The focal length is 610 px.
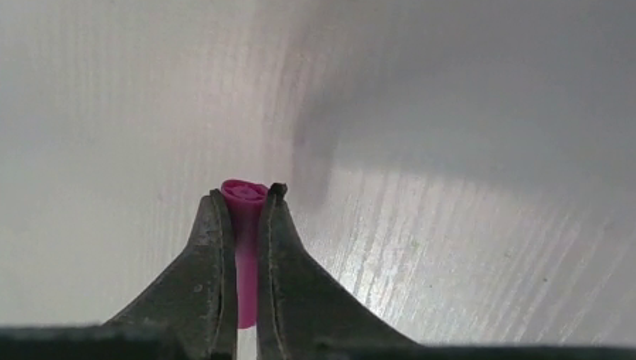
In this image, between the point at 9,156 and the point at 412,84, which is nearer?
the point at 412,84

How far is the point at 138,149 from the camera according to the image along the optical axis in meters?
0.188

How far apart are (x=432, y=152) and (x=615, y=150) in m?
0.037

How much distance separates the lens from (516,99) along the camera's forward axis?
13.0cm

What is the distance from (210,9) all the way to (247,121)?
0.031m

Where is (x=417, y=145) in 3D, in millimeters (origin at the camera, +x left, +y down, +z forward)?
(-23, -8, 145)

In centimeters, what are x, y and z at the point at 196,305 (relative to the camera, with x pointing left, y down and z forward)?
(1.7, 1.7, 8.3)

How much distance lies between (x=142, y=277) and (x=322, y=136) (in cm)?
10.6

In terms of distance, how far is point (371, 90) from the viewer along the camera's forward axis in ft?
0.468

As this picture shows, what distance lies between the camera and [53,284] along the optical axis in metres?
0.257

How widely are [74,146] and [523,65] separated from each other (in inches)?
5.78

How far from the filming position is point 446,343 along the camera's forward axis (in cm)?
18.0

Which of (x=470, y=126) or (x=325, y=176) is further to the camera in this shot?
(x=325, y=176)

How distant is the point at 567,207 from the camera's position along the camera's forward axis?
0.452 ft

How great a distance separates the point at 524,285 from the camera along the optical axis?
6.03 inches

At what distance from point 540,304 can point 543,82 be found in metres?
0.057

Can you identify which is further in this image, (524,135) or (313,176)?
(313,176)

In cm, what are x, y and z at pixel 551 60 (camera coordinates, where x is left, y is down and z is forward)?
(-4.5, -2.4, 12.2)

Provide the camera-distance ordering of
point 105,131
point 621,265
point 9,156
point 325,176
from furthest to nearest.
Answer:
point 9,156, point 105,131, point 325,176, point 621,265

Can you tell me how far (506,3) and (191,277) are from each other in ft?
0.259

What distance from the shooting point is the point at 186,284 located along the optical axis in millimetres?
91

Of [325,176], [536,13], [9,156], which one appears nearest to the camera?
[536,13]

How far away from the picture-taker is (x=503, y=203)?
0.144 metres
